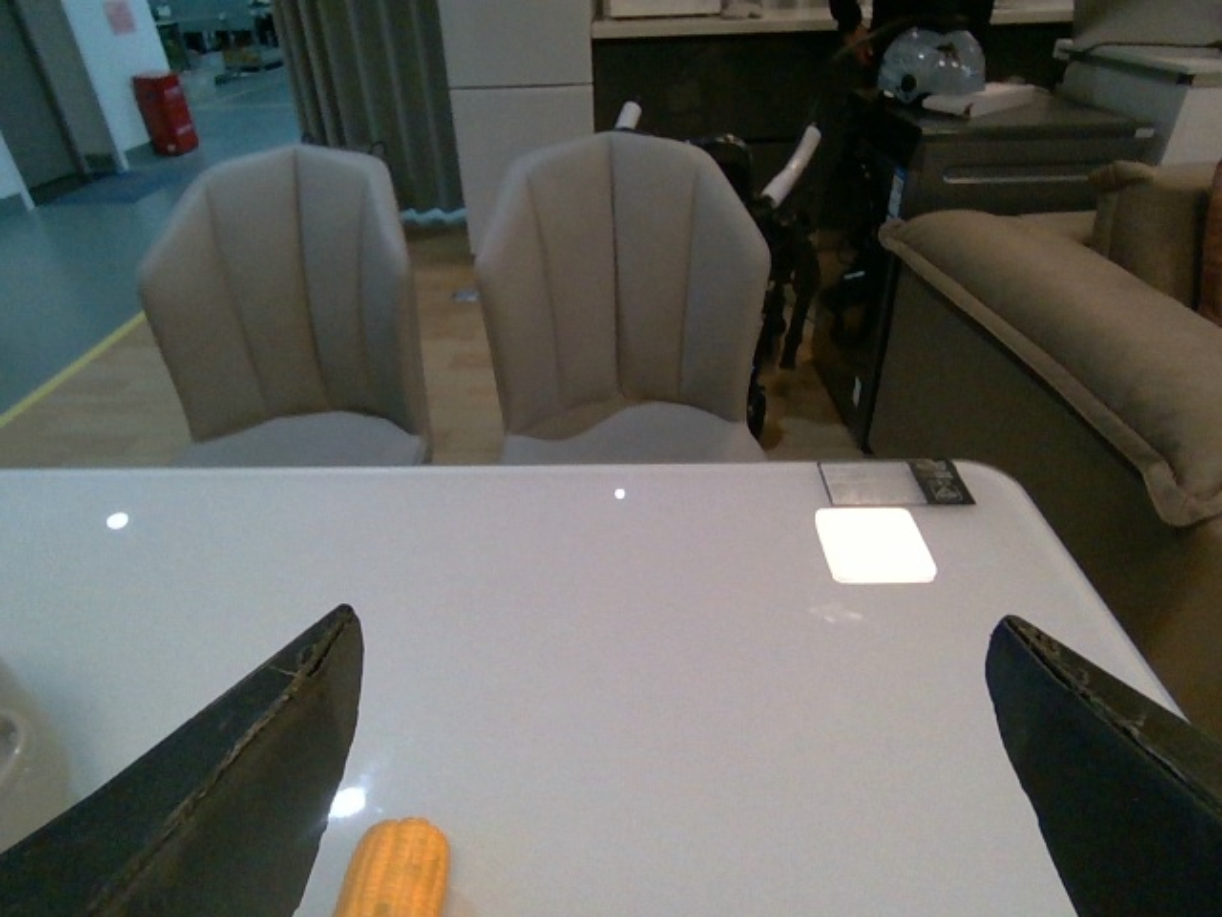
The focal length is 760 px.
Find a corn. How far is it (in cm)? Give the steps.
Pixel: (396, 877)
Endpoints: (348, 867), (447, 867)
Apparent size = 447 - 348 = 99 px
Physical size: about 4.9 cm
Depth = focal length * physical size / apparent size = 760 * 4.9 / 99 = 37.6 cm
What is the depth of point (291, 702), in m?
0.08
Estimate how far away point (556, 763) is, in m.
0.50
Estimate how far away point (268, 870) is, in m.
0.08
